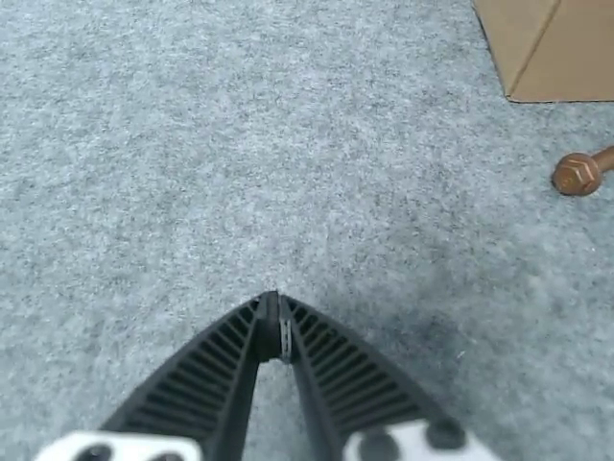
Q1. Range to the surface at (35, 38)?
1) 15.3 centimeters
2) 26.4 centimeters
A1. 2)

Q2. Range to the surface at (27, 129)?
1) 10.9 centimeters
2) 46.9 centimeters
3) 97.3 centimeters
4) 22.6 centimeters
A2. 4)

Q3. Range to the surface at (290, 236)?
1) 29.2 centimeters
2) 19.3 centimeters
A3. 2)

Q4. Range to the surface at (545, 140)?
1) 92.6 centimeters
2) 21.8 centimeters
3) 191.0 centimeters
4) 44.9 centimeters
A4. 2)

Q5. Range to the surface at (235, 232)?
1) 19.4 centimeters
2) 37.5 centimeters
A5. 1)

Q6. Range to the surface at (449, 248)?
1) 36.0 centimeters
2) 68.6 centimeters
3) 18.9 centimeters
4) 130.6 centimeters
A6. 3)

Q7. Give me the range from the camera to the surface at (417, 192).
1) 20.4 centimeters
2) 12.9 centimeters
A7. 1)

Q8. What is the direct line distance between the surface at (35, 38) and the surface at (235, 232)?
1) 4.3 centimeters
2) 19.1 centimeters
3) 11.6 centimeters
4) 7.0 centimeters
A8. 2)

